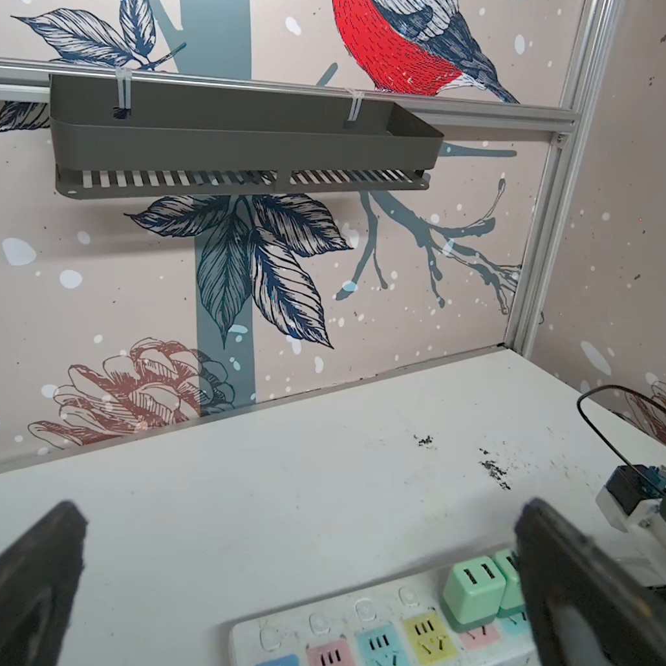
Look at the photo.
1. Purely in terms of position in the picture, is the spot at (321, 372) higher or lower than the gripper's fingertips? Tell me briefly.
In the picture, the spot at (321, 372) appears higher than the gripper's fingertips.
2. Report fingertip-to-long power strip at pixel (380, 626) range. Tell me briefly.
Around 35.8 centimeters, I'd say.
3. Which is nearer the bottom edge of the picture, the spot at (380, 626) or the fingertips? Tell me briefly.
The spot at (380, 626) is nearer the bottom of the picture than the fingertips.
